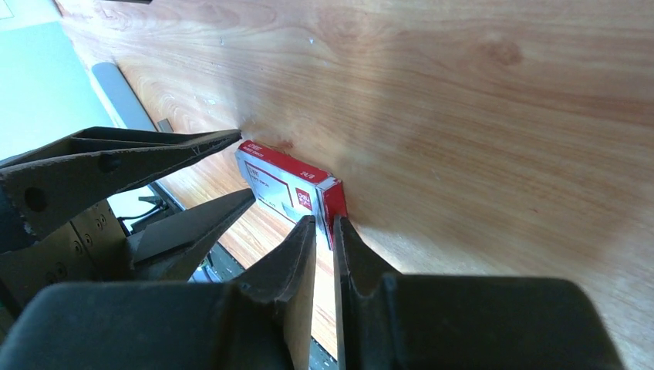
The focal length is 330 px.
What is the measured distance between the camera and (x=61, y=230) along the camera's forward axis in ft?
0.430

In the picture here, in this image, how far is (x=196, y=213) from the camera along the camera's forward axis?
0.191 m

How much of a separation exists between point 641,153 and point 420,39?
51mm

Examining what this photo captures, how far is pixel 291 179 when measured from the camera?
0.151 m

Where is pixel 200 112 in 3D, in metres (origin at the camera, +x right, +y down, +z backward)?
(-0.088, -0.050, -0.234)

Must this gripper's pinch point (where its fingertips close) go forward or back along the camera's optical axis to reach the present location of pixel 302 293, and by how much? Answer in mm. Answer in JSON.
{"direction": "back", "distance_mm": 61}

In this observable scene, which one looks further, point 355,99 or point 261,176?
point 261,176

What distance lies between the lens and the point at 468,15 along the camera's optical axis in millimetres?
72

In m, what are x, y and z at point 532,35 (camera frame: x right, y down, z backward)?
(0.042, -0.029, -0.065)

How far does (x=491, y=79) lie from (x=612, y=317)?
0.215 ft

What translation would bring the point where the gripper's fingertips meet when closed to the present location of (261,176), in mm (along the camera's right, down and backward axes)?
(-27, -21, -27)

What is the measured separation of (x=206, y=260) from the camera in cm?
49.0

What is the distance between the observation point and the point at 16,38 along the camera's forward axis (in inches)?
21.25

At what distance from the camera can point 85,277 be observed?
0.137 m

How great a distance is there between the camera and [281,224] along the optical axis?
8.64 inches

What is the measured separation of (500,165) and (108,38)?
1.280 feet

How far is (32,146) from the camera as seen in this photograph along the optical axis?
610mm

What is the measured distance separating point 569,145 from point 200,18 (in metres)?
0.168

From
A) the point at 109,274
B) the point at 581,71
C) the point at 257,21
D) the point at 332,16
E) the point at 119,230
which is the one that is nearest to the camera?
the point at 581,71

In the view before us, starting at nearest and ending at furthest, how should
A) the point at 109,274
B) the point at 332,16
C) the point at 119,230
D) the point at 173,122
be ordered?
the point at 332,16 → the point at 109,274 → the point at 119,230 → the point at 173,122

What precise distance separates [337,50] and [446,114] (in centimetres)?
4.2

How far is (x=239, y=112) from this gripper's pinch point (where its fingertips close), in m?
0.079

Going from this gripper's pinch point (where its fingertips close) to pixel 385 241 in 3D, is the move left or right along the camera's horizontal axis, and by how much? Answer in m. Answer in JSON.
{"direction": "right", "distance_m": 0.032}

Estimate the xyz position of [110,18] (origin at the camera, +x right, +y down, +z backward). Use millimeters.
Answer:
(-188, -146, -289)

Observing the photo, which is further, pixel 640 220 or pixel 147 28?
pixel 147 28

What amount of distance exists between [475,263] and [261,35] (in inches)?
4.60

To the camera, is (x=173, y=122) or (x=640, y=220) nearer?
(x=640, y=220)
